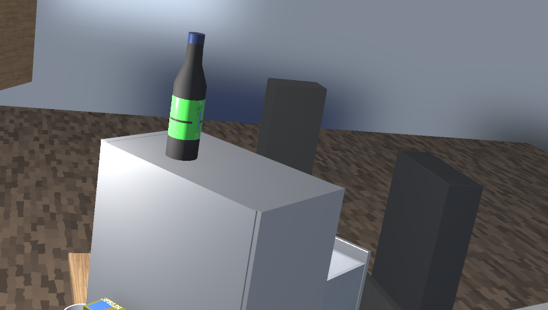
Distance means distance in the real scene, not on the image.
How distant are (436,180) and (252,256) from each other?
1.789m

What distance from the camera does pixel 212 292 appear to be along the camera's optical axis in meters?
1.240

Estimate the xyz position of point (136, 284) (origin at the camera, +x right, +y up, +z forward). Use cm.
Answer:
(-25.9, -24.3, 136.9)

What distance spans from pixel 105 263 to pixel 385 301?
28.59 inches

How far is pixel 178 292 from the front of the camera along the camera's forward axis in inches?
51.03

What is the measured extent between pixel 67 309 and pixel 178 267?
1.425ft

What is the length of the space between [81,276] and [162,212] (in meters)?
0.750

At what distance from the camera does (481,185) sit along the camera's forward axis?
280.4 cm

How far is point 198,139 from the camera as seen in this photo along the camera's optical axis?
1.348 m

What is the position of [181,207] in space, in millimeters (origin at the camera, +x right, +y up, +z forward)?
(-161, -91, 1263)

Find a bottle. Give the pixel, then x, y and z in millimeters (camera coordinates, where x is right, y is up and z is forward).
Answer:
(187, 103), at (-155, 92, 1309)

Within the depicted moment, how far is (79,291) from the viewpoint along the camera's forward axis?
1.864m

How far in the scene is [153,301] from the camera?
52.86 inches

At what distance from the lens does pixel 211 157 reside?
4.556ft

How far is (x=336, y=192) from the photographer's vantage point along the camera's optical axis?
131.3 centimetres

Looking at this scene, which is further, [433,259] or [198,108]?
[433,259]

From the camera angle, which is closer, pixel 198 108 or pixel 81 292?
pixel 198 108

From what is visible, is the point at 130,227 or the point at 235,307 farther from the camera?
the point at 130,227
